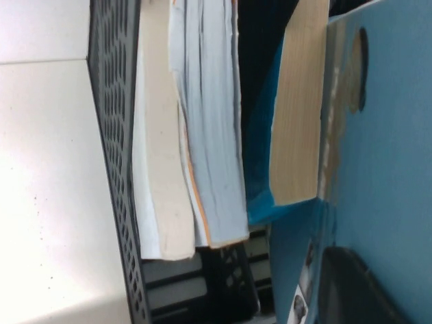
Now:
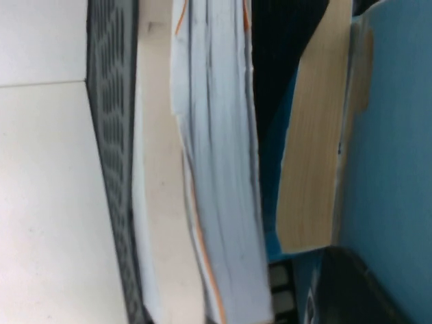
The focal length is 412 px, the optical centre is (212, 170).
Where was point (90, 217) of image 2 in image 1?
[91, 187]
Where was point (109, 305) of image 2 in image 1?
[109, 268]
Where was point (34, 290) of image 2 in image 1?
[39, 253]
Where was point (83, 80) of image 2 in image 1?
[85, 58]
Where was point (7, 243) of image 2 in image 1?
[14, 209]
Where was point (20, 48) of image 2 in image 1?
[27, 26]
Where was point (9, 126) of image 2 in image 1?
[15, 100]
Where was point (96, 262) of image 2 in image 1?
[96, 228]
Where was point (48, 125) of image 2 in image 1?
[52, 100]
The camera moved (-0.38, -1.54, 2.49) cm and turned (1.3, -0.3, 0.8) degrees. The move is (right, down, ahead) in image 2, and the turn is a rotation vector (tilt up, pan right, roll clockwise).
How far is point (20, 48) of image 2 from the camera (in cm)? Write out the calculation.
In image 1: (27, 26)
Lens distortion: small
Corrected for the turn = (27, 26) rotated by (-1.3, 0.3, -0.8) degrees = (29, 39)
Disparity in x = 29 - 20 = 9 px, too small to triangulate
Depth ~ 35.4 cm
